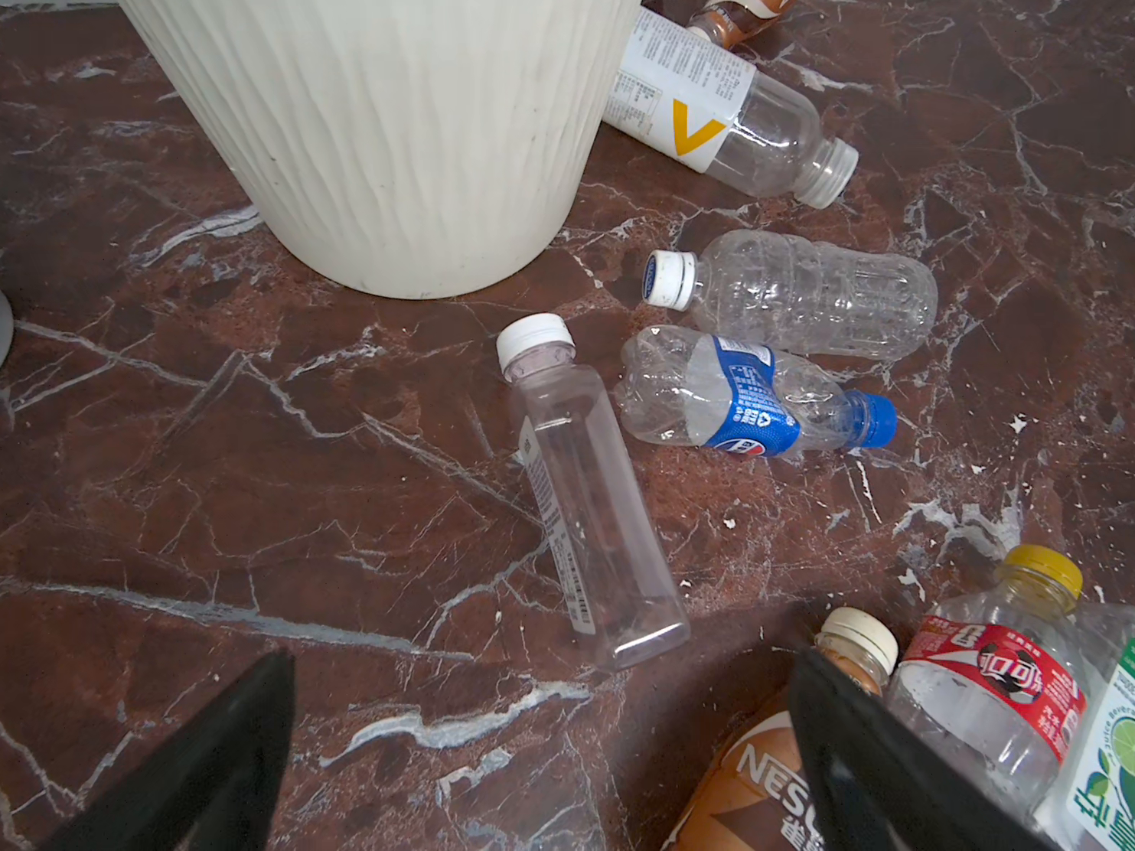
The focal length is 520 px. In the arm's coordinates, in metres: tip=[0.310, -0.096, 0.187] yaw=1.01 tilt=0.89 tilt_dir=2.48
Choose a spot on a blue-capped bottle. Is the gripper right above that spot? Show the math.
Blue-capped bottle: pixel (719, 393)
Spot straight below the gripper: (493, 654)
Error right in the image ≈ 0.111 m
Error up in the image ≈ 0.113 m
Image right, in the arm's axes = (cos(yaw), sin(yaw)) = (cos(1.01), sin(1.01)) = (0.532, 0.847)
Image up, in the arm's axes = (-sin(yaw), cos(yaw)) = (-0.847, 0.532)
Move = error right · image right + error up · image up = 0.111 · (0.532, 0.847) + 0.113 · (-0.847, 0.532) = (-0.037, 0.154) m
New position = tip + move = (0.310, -0.096) + (-0.037, 0.154) = (0.273, 0.058) m
Length of the move = √((-0.037)² + 0.154²) = 0.158 m
Lined up (within 0.02 m)? 0.158 ≥ 0.02, so no
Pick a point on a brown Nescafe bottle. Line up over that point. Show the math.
Brown Nescafe bottle: pixel (750, 810)
Spot straight below the gripper: (493, 654)
Error right in the image ≈ 0.102 m
Error up in the image ≈ -0.053 m
Image right, in the arm's axes = (cos(yaw), sin(yaw)) = (cos(1.01), sin(1.01)) = (0.532, 0.847)
Image up, in the arm's axes = (-sin(yaw), cos(yaw)) = (-0.847, 0.532)
Move = error right · image right + error up · image up = 0.102 · (0.532, 0.847) + (-0.053) · (-0.847, 0.532) = (0.099, 0.058) m
New position = tip + move = (0.310, -0.096) + (0.099, 0.058) = (0.409, -0.038) m
Length of the move = √(0.099² + 0.058²) = 0.115 m
Already lined up (within 0.02 m)? 0.115 ≥ 0.02, so no
